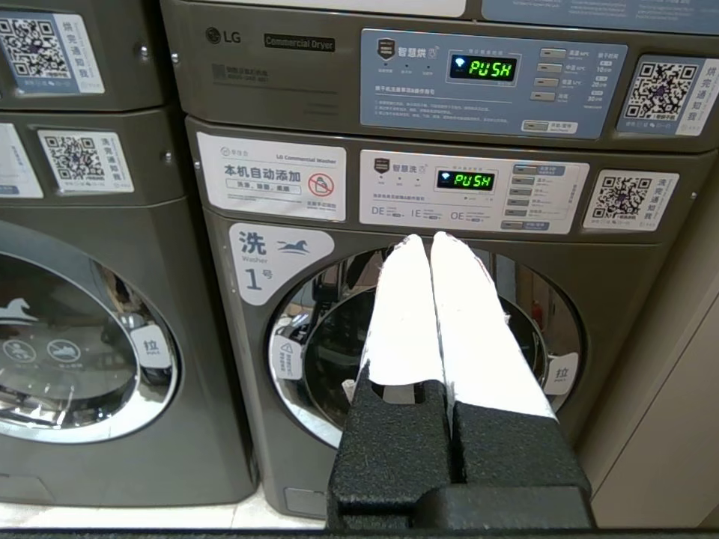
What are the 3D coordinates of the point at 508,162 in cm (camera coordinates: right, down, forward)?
(18.0, -12.9, 57.5)

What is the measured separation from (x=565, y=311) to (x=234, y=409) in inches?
27.00

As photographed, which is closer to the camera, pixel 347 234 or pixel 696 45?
pixel 696 45

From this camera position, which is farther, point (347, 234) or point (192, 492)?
point (192, 492)

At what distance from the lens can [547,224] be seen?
24.67 inches

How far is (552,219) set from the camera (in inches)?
24.46

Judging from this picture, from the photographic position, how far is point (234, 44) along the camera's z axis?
53.0cm

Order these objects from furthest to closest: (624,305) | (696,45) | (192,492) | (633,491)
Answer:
(192,492)
(633,491)
(624,305)
(696,45)

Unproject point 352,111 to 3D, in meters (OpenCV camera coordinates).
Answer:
(-0.007, -0.181, 0.555)

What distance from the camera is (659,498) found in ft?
3.16

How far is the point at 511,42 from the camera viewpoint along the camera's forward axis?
49.1 cm

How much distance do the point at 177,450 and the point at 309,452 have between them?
29.2 centimetres

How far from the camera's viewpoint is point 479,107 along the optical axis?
53.6 cm

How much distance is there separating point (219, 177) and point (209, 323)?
32.3cm

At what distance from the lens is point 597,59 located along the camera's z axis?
0.49m

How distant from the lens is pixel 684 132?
21.33 inches

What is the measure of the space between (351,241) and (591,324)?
406 millimetres

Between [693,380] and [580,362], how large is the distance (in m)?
0.18

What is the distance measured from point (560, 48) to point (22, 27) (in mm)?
584

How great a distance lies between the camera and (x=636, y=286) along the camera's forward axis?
0.70 meters

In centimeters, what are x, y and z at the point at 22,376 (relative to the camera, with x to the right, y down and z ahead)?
(-62.1, 19.9, 93.1)

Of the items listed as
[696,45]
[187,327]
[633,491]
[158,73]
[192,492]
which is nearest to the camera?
[696,45]

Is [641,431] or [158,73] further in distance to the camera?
[641,431]
